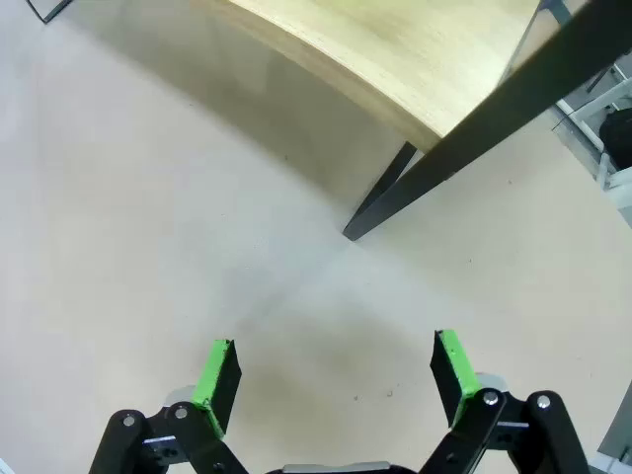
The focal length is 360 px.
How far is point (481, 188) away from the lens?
0.906 feet

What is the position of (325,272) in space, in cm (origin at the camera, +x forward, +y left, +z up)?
(25.2, -0.6, -2.0)

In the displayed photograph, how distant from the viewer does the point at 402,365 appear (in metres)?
0.249

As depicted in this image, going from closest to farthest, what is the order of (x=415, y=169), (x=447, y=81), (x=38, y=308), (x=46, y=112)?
1. (x=447, y=81)
2. (x=415, y=169)
3. (x=38, y=308)
4. (x=46, y=112)

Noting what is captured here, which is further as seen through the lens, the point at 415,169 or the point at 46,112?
the point at 46,112

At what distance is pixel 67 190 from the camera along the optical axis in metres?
0.237

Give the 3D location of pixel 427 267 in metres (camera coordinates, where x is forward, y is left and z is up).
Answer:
(0.261, -0.084, -0.017)

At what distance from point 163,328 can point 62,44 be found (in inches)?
11.88

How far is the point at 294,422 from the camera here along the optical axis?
9.27 inches

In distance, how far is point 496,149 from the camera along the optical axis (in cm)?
28.4

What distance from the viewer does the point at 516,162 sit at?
28.5 centimetres

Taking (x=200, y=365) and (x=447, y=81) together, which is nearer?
(x=447, y=81)

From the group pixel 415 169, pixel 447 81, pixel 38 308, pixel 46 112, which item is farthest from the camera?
pixel 46 112

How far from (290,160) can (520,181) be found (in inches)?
8.14

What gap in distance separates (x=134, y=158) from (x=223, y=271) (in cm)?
11.5

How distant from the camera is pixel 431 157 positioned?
110mm

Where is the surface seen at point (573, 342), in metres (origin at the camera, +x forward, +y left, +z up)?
(0.269, -0.247, -0.094)

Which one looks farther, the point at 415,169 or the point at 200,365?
the point at 200,365

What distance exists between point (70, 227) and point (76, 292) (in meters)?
0.052

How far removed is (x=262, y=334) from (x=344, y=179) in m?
0.128

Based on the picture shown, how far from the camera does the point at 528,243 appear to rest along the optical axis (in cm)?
27.5

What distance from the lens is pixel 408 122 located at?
10.6 centimetres

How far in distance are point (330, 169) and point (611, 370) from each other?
36.8cm
